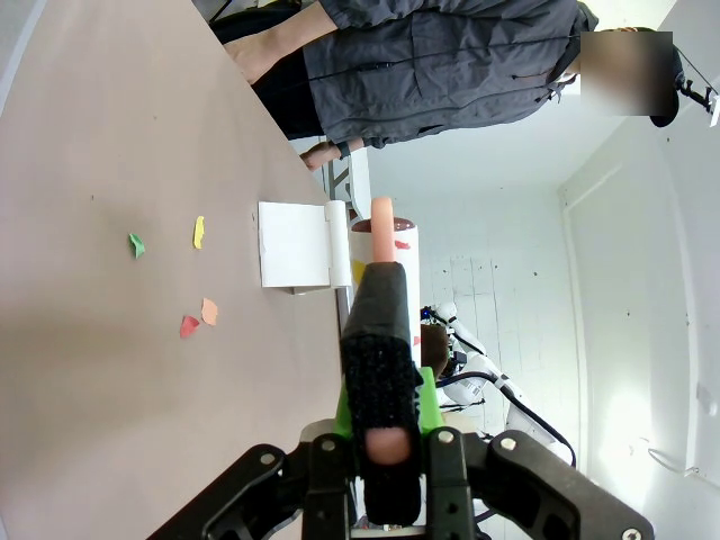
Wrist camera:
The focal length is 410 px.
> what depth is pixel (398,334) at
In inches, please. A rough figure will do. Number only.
4
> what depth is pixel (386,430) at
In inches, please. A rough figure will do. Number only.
4
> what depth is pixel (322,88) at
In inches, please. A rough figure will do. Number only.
31
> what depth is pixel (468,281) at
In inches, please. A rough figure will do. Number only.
173
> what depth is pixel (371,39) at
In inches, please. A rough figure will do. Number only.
28
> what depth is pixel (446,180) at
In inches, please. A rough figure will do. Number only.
151
